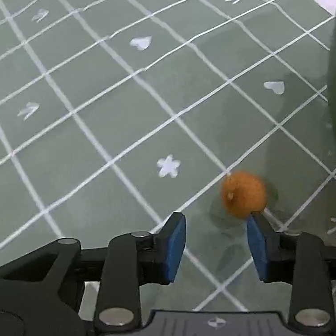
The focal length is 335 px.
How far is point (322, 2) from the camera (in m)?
0.305
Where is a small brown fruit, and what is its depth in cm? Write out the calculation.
Position in the image: (243, 194)
Opposite edges: (221, 202), (265, 185)
Apparent size = √((265 − 221)² + (202 − 185)²) = 47 px
Real size ≈ 2.5 cm
Depth = focal length × real size / apparent size = 335 × 2.5 / 47 = 17.8 cm
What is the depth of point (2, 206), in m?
0.166
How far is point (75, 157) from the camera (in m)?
0.189
